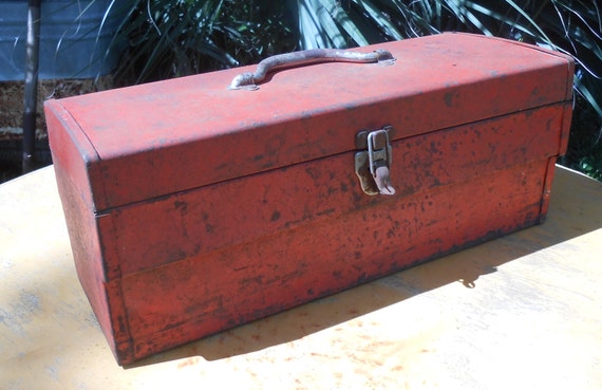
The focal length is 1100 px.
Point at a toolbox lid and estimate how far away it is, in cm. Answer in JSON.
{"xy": [296, 114], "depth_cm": 96.8}
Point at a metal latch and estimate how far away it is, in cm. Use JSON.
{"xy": [374, 161], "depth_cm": 100.3}
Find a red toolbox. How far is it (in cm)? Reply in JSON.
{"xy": [299, 178], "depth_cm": 98.4}
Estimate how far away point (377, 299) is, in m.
1.048
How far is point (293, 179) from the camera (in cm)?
98.0
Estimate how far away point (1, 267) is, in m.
1.113
